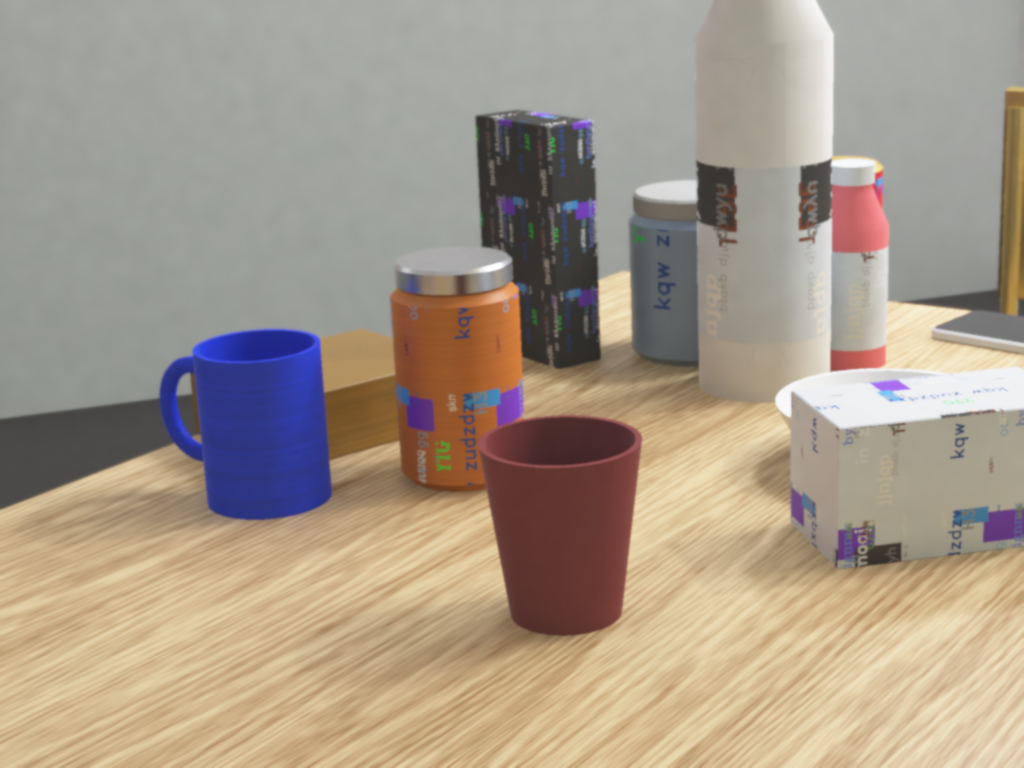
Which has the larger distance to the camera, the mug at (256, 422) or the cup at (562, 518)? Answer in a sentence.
My answer is the mug.

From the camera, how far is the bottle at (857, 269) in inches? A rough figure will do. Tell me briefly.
Approximately 46 inches.

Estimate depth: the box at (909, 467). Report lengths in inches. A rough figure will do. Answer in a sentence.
That's 34 inches.

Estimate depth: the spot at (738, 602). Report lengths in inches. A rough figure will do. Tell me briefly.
Looks like 33 inches.

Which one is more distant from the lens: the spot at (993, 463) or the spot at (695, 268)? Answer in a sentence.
The spot at (695, 268) is the more distant one.

